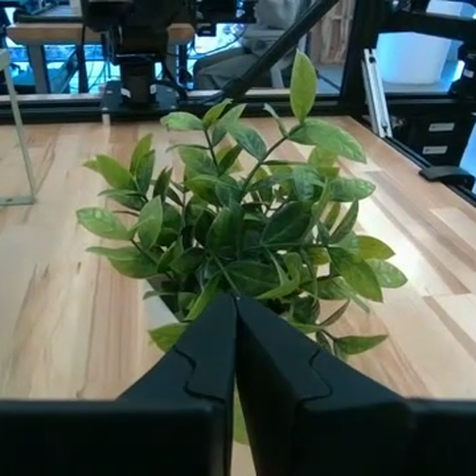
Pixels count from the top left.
Distance from the fingertips to the plant: seven centimetres.
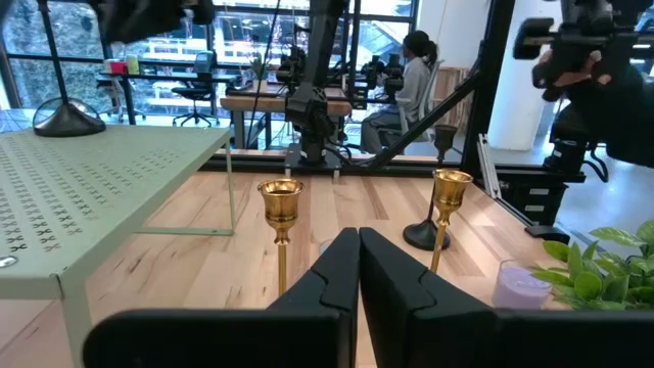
Distance from the fingertips to the plant at pixel [607, 282]: nineteen centimetres.
